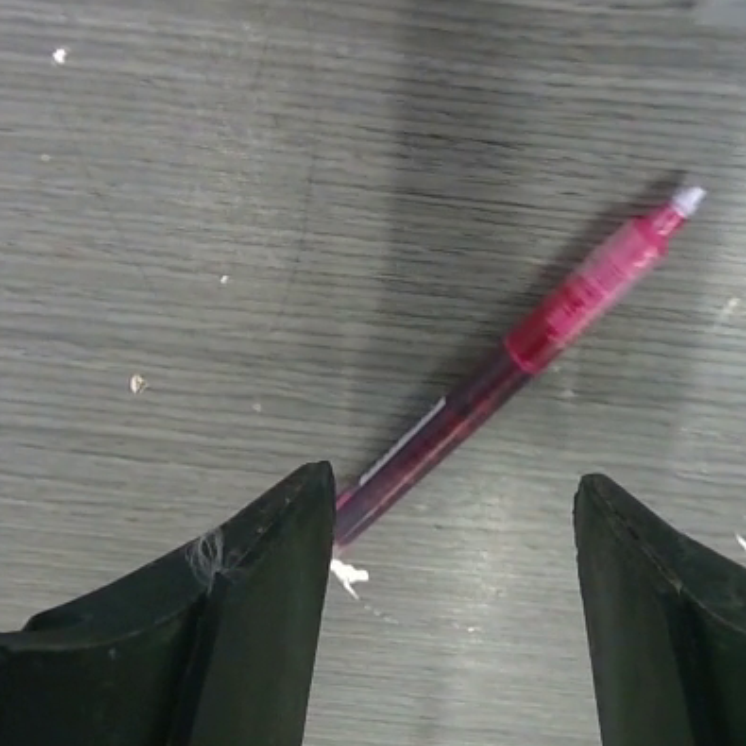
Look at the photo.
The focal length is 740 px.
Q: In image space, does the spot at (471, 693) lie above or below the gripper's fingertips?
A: below
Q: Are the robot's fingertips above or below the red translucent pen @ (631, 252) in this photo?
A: below
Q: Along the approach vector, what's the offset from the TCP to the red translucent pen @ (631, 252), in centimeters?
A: 2.1 centimeters
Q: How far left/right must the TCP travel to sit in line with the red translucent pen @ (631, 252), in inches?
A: right: 1.3 inches
